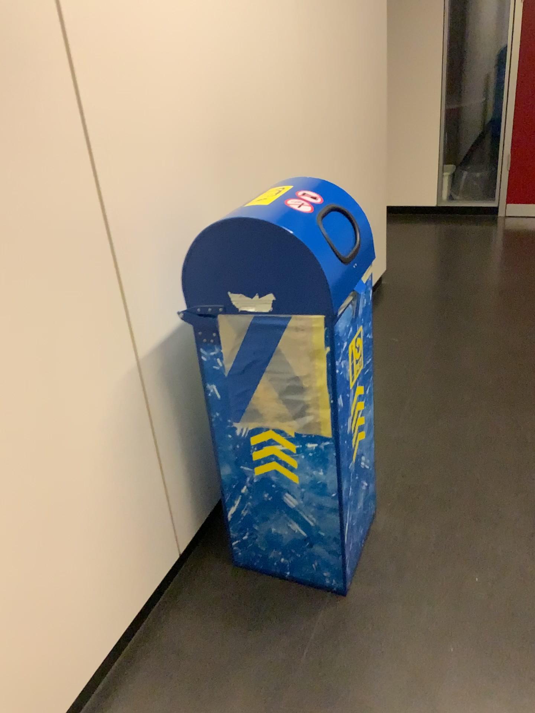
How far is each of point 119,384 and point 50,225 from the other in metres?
0.43

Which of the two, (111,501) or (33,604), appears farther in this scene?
(111,501)

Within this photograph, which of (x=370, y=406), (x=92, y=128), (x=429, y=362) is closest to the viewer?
(x=92, y=128)

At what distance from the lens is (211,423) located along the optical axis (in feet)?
5.31

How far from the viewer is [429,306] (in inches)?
133

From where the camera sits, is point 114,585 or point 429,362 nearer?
point 114,585

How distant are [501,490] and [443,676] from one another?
73 centimetres

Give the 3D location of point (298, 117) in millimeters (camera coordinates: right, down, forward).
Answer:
(121, -878, 2256)

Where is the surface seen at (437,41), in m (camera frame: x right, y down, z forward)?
(1.26, -2.26, 4.38)

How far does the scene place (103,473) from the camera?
1428mm

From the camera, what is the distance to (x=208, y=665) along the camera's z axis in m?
1.54

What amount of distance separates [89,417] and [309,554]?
0.75 metres

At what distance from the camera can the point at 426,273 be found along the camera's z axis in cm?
386

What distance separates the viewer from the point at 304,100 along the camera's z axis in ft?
7.50

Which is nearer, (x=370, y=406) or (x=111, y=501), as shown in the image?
(x=111, y=501)

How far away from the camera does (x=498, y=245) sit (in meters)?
4.23

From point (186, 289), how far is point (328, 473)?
61 cm

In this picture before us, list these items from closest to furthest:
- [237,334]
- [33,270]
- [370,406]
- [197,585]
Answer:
1. [33,270]
2. [237,334]
3. [197,585]
4. [370,406]

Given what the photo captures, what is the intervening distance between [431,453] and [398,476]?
0.61 ft

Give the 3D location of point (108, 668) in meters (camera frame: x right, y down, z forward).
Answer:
(-0.41, 0.83, 1.54)

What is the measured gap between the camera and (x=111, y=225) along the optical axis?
1.35 m

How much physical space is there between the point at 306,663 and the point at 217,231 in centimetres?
110

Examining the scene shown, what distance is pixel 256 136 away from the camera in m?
1.97
